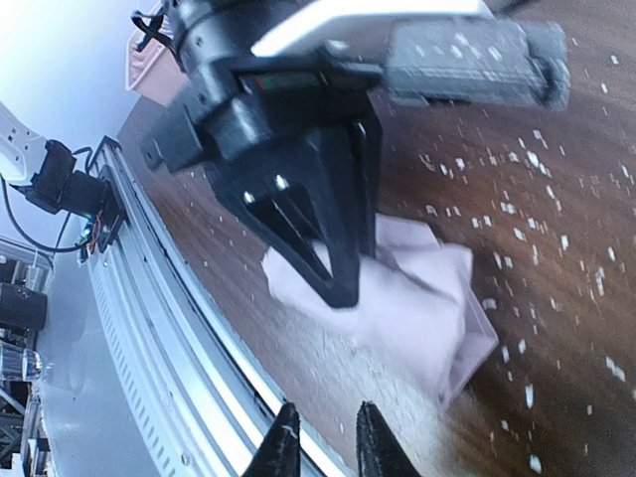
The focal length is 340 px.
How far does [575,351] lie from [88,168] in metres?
0.77

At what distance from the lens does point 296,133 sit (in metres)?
0.10

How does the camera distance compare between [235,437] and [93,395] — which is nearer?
[235,437]

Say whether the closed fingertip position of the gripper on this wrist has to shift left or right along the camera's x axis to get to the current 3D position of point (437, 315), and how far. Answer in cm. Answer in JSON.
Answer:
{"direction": "right", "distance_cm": 4.1}

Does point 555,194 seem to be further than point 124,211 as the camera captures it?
No

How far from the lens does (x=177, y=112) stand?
9.7 cm

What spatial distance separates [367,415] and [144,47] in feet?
1.74

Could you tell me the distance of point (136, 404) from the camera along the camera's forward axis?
258 millimetres

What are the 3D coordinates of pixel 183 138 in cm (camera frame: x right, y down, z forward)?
(-4.5, -3.2, 10.0)

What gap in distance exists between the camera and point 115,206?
0.40m

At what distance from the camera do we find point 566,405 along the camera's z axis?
105mm

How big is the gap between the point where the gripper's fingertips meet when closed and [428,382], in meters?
0.05

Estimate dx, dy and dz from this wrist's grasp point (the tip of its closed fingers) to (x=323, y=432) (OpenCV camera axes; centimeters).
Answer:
(-0.1, 5.3, 7.1)

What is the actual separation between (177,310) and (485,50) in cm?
27.8

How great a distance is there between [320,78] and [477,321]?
119mm

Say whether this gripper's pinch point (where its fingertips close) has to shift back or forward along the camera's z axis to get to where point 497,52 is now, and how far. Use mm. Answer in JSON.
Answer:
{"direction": "back", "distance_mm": 26}

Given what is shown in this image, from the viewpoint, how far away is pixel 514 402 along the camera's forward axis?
11.9 centimetres

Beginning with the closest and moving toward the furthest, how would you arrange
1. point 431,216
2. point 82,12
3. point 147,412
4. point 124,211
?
1. point 431,216
2. point 147,412
3. point 124,211
4. point 82,12

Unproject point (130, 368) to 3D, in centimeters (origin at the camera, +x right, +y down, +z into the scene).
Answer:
(-19.0, 13.1, 28.0)

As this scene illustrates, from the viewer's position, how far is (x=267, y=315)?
8.22 inches

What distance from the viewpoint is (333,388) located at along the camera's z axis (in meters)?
0.17

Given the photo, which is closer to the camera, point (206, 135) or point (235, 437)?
point (206, 135)

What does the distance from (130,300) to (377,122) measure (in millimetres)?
310

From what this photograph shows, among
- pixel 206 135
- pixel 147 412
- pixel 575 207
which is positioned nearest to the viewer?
pixel 206 135

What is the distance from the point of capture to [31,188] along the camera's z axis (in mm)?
317

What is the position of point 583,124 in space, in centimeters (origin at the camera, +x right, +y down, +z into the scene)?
(13.6, -5.8, 13.2)

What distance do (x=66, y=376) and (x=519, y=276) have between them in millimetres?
586
